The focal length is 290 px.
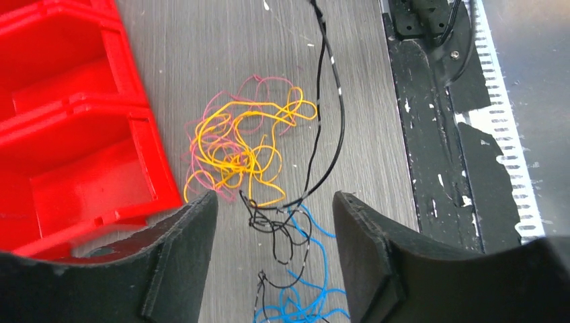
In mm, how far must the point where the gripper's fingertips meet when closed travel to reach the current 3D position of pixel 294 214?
176

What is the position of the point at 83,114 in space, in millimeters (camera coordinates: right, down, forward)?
(-194, -46, 278)

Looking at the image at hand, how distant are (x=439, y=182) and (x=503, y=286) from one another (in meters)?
0.311

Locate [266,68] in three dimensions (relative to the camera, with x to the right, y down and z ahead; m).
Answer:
(-0.023, -0.117, 0.365)

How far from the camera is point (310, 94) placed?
354 millimetres

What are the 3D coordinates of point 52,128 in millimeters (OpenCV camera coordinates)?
(-226, -32, 278)

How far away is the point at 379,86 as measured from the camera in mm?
353

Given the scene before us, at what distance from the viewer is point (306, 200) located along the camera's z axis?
12.74 inches

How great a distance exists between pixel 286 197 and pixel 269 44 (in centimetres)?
19.8

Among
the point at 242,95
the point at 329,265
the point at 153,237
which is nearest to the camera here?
the point at 153,237

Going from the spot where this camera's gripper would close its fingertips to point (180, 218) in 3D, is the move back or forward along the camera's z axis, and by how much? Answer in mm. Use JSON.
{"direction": "back", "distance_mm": 45}

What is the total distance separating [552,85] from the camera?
34.1 cm

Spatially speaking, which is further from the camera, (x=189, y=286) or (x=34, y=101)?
(x=34, y=101)

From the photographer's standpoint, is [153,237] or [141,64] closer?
[153,237]

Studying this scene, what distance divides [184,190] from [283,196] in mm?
113

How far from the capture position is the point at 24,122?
27.2cm

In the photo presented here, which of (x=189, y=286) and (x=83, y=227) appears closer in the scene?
(x=189, y=286)

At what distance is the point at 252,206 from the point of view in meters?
0.324

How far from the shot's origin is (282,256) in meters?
0.311

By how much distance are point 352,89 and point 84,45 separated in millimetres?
330

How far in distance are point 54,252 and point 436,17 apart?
0.496m

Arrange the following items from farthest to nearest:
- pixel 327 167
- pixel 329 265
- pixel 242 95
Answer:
pixel 242 95, pixel 327 167, pixel 329 265

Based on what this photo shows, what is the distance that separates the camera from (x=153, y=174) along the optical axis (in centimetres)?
29.5

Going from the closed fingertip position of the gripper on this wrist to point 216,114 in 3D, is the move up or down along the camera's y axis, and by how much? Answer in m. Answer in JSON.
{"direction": "up", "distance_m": 0.076}

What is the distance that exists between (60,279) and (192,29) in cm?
40.0

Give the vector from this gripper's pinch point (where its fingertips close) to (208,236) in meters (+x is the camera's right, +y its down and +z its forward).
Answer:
(-0.031, 0.015, -0.019)

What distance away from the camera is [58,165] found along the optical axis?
340 millimetres
